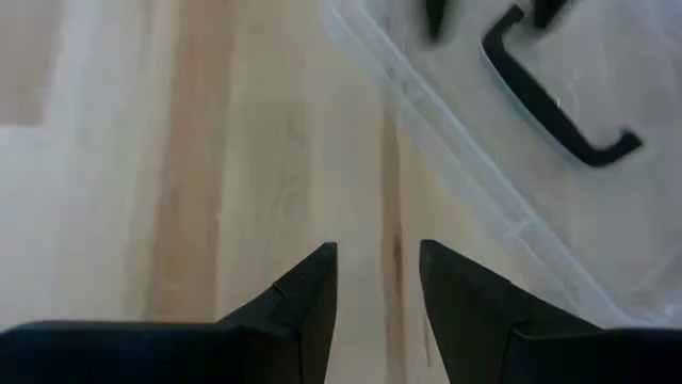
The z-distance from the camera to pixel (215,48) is 190 mm.
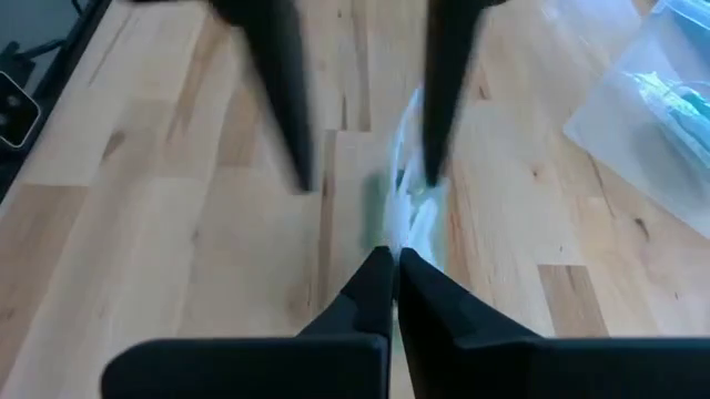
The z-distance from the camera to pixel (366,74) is 369 mm.
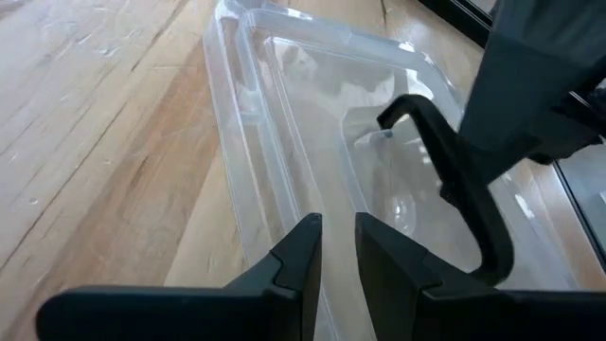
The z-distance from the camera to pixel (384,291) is 75 mm.
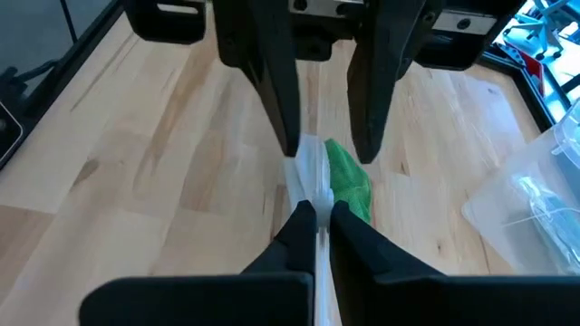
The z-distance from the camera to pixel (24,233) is 220 mm.
